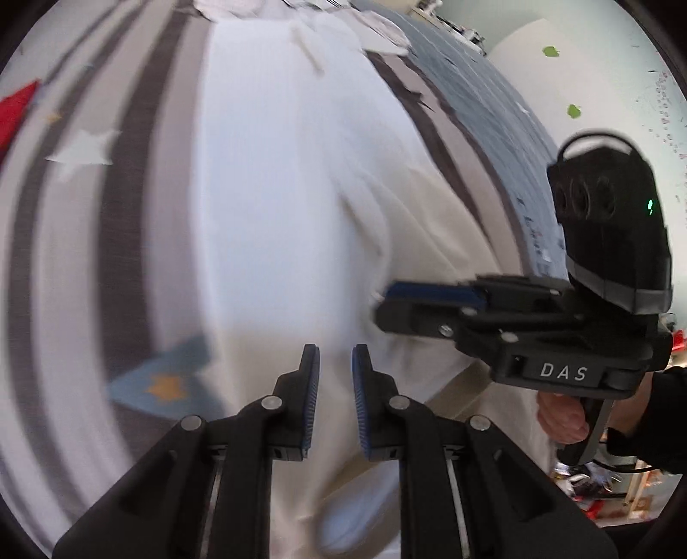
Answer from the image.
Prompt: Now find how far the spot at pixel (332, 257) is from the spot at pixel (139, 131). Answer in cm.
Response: 19.7

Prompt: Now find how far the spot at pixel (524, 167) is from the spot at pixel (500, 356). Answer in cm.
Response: 52.0

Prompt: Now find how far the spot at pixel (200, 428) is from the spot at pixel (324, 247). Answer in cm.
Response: 14.3

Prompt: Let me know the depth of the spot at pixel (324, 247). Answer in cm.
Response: 18.5

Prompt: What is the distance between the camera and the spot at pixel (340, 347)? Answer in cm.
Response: 16.9

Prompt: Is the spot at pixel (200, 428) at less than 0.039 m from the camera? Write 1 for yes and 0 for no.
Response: 0

